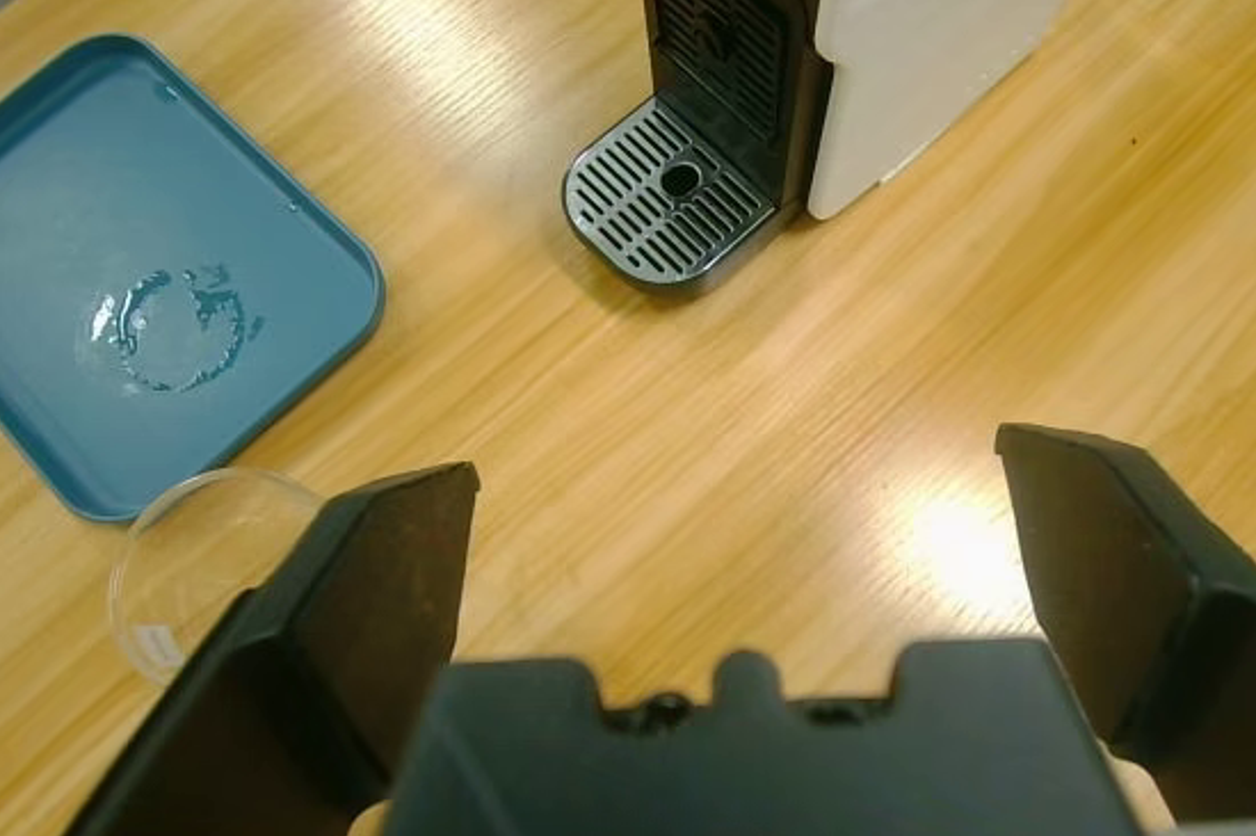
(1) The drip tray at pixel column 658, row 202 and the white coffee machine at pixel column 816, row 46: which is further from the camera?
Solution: Probably the drip tray.
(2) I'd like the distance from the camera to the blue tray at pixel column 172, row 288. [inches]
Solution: Maybe 12.5 in.
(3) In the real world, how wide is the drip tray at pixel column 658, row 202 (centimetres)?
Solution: About 8.1 cm, judging by the image.
